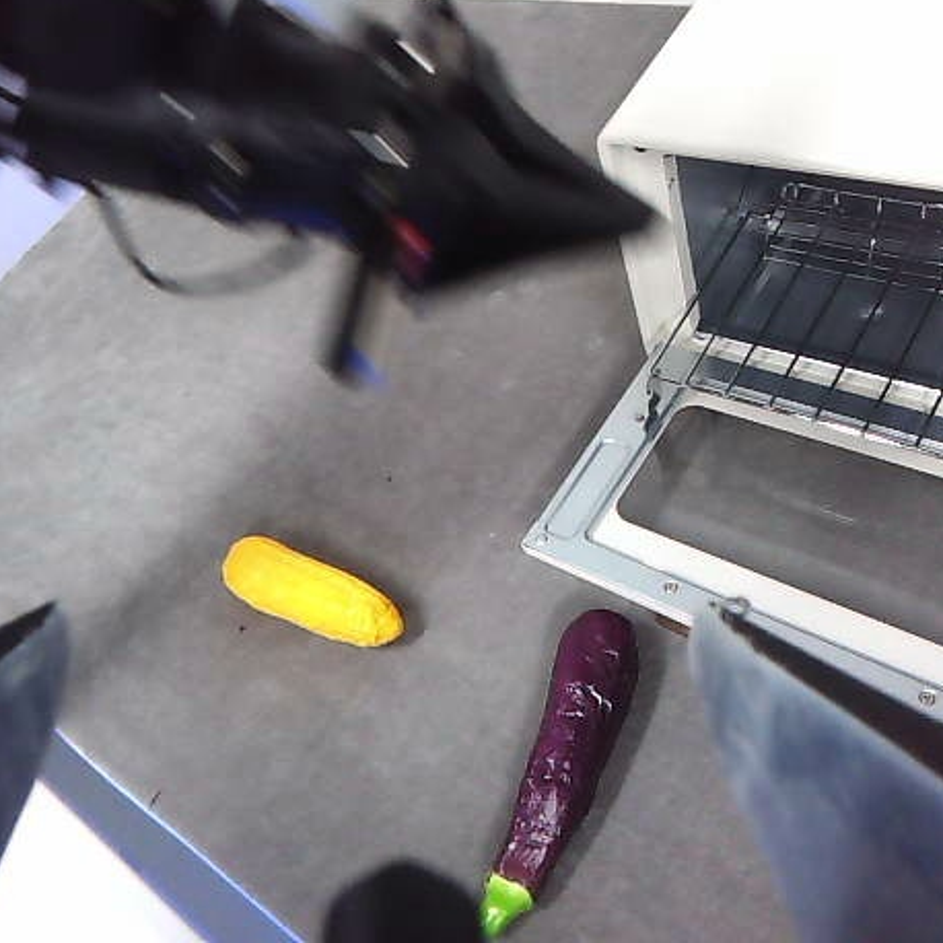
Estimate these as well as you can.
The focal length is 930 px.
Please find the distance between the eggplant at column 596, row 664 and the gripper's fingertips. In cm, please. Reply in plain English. The Euclidean distance from the gripper fingertips to the eggplant is 36.3 centimetres.
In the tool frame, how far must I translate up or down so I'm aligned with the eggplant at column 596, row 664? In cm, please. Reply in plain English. The up/down move of the end effector in its own frame that lines it up with the eggplant at column 596, row 664 is 20.1 centimetres down.
